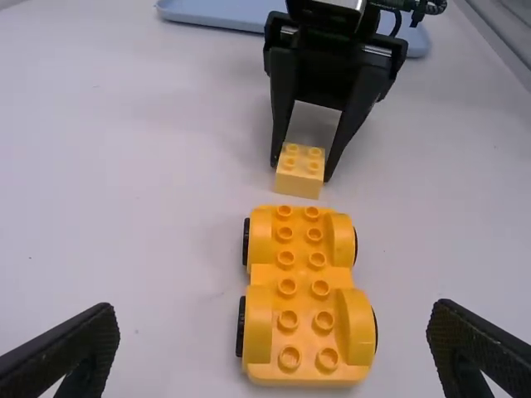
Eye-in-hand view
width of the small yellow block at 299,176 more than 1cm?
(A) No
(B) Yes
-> (B)
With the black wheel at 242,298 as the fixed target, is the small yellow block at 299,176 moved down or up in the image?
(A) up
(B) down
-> (B)
